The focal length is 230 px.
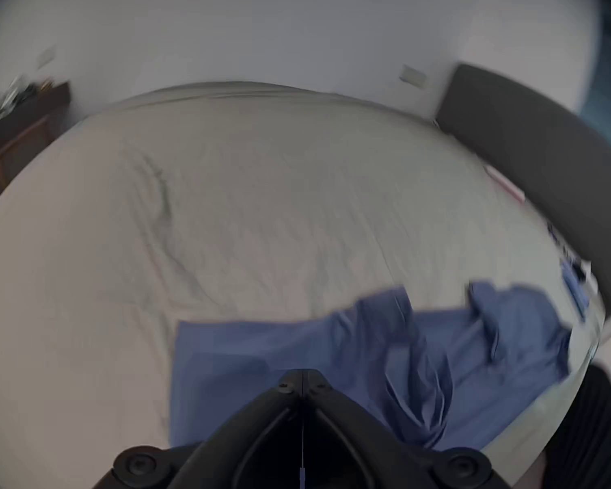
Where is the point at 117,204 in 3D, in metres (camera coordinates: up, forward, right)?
(0.066, 0.261, -0.270)

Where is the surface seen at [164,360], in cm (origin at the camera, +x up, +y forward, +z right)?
(-8.7, 14.2, -11.1)

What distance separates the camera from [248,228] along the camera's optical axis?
0.259 metres

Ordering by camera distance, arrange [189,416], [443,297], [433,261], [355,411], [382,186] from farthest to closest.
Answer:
[382,186]
[433,261]
[443,297]
[189,416]
[355,411]

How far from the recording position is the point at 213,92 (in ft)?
2.692

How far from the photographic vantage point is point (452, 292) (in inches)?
9.29

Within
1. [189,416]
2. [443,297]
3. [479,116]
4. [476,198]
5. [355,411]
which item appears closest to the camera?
[355,411]

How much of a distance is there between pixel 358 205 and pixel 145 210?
297mm

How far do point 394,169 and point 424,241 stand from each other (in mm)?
227

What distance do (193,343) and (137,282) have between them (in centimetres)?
9.2

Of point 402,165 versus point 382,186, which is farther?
point 402,165

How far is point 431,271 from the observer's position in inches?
10.07

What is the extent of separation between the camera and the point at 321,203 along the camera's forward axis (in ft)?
1.041

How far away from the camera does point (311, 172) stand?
37.8cm

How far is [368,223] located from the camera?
30.0cm

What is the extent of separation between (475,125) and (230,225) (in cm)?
139.8

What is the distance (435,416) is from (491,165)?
1187 millimetres

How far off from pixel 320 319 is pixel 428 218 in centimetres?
26.6

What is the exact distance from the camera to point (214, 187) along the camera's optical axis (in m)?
0.309

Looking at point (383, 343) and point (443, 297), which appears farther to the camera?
point (443, 297)

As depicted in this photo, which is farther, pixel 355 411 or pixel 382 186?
pixel 382 186

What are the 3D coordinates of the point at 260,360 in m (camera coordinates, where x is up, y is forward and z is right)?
(-0.088, 0.158, -0.034)

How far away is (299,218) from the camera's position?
286 millimetres
